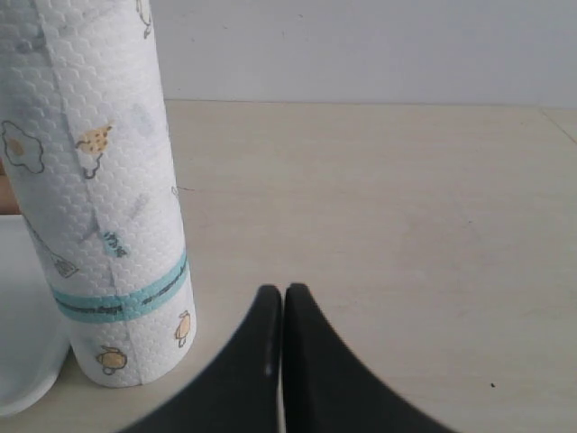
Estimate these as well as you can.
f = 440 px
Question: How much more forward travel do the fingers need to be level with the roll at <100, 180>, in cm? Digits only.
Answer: 9.9

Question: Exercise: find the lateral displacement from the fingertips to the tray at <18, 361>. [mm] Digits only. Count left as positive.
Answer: 177

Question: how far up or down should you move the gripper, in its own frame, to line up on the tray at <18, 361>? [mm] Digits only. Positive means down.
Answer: 134

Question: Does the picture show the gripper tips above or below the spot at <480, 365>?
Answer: Above

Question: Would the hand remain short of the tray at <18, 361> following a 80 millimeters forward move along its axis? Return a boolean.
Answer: True

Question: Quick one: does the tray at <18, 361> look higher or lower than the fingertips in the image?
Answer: Lower

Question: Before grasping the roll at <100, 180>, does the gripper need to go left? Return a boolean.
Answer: True

